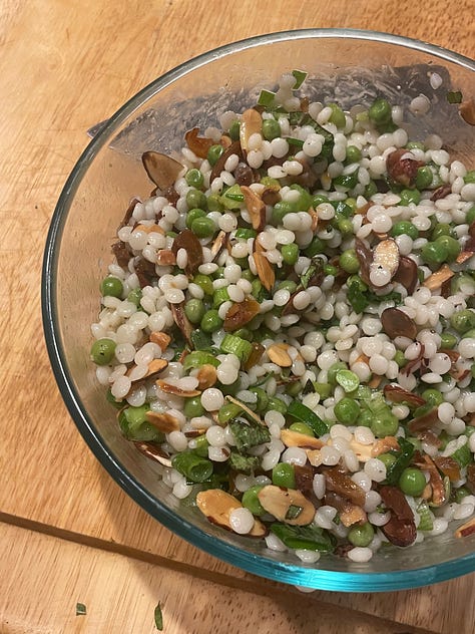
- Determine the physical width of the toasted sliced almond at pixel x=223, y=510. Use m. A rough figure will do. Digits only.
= 0.01
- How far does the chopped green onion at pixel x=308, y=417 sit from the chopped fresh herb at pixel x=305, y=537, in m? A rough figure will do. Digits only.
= 0.04
